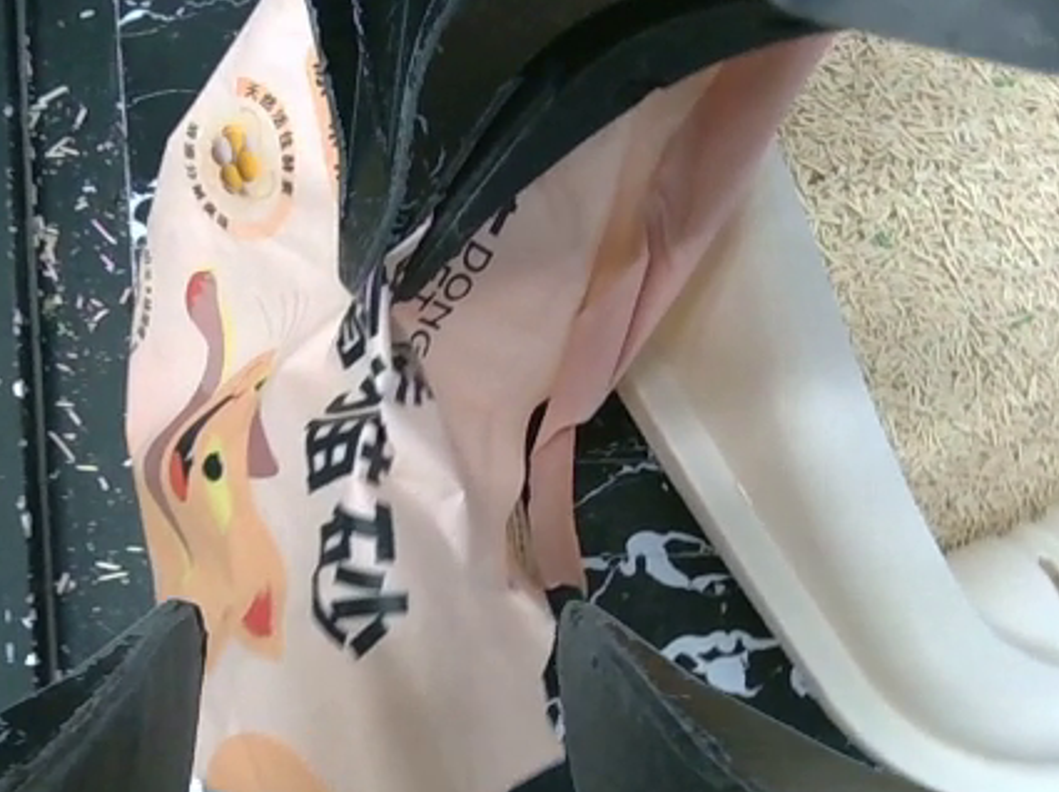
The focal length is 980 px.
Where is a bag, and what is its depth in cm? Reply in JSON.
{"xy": [362, 521], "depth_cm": 17.5}
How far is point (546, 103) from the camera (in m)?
0.159
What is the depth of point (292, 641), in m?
0.190
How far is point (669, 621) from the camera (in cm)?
35.1
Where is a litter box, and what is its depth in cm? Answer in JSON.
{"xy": [1002, 668], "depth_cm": 24.8}
